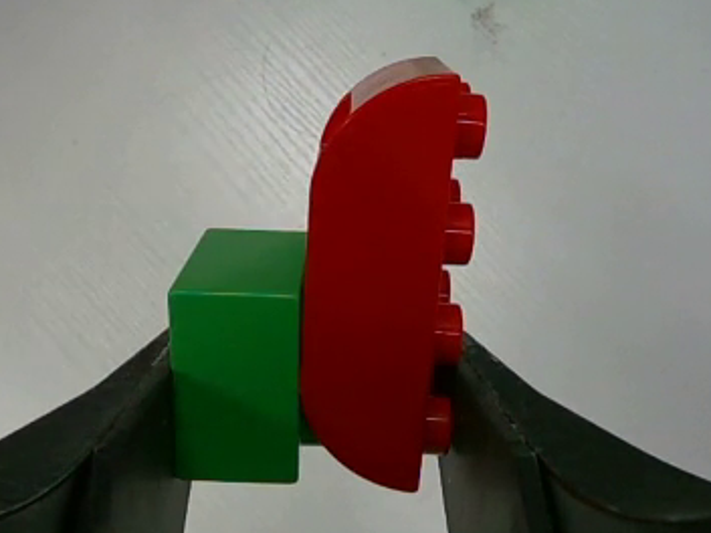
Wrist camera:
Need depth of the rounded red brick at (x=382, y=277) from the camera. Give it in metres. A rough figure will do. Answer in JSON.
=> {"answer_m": 0.11}
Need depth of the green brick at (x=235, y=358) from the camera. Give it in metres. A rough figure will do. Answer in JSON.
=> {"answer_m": 0.12}
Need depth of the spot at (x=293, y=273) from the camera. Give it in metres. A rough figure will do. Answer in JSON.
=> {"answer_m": 0.13}
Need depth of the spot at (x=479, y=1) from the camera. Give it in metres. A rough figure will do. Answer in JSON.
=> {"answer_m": 0.36}
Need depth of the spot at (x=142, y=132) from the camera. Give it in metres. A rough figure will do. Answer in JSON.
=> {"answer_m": 0.34}
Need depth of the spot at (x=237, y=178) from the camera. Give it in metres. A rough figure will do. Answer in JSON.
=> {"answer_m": 0.34}
